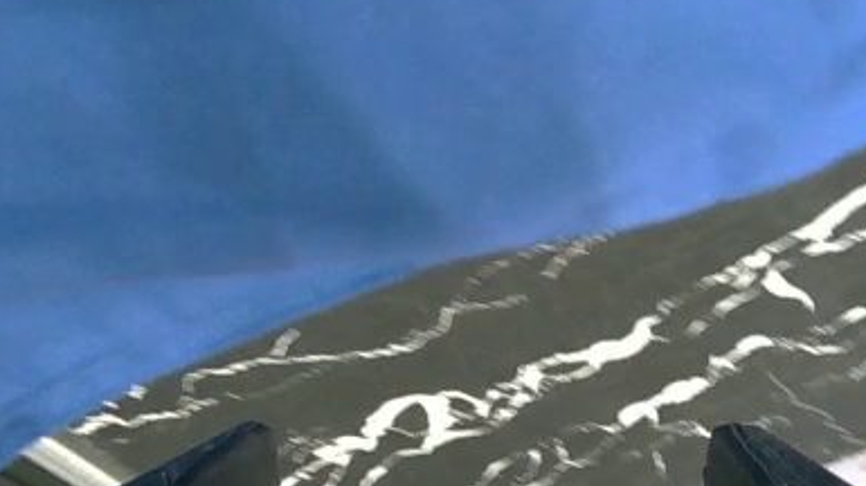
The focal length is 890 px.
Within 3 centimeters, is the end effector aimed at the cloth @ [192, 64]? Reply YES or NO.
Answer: NO.
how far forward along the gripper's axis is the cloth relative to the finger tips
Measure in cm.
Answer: 4.3 centimeters.
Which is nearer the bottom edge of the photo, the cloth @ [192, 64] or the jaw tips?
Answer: The jaw tips.
